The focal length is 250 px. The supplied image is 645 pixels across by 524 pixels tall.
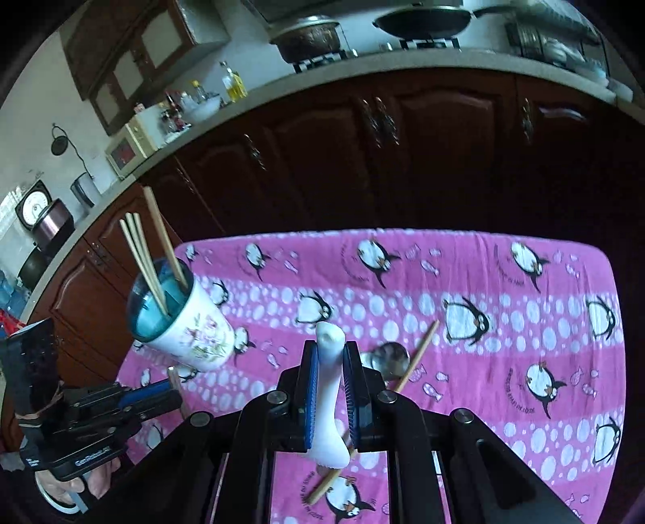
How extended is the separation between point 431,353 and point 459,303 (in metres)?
0.065

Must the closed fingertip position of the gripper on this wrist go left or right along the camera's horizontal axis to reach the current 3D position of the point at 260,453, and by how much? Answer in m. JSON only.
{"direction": "left", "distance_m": 0.019}

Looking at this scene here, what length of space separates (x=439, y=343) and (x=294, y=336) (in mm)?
177

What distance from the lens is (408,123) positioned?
533mm

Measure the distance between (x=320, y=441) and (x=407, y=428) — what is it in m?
0.101

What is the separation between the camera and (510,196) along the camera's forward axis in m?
0.574

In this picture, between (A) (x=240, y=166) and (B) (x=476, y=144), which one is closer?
(B) (x=476, y=144)

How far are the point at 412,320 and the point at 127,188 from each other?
4.528 ft

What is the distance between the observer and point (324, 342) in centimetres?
11.5

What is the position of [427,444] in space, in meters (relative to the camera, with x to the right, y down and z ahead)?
(0.029, 0.044, 0.056)

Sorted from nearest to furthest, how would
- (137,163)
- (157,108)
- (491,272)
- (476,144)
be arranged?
1. (491,272)
2. (476,144)
3. (157,108)
4. (137,163)

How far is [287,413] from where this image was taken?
7.7 cm

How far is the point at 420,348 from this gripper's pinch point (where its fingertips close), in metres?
0.162

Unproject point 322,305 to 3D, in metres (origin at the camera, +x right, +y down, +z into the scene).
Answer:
(-0.003, 0.025, 0.329)

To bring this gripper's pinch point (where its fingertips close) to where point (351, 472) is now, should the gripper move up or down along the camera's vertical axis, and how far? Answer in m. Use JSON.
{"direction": "down", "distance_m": 0.141}

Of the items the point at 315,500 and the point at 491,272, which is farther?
the point at 491,272

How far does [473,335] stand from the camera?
23.2 cm

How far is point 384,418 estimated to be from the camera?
0.074m

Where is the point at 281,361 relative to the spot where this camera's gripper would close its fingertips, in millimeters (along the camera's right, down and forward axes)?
(-55, 57, 168)

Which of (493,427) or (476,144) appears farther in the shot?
(476,144)

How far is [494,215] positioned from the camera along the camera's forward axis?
2.141ft

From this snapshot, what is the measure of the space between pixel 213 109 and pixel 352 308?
0.932m

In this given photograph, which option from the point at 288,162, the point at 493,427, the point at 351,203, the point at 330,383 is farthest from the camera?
the point at 351,203

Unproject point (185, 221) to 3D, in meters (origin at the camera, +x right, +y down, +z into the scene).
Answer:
(-0.731, -0.342, 1.127)

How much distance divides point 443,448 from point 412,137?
711 millimetres

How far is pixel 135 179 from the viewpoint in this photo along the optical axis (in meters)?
0.925

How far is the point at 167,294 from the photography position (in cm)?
31.2
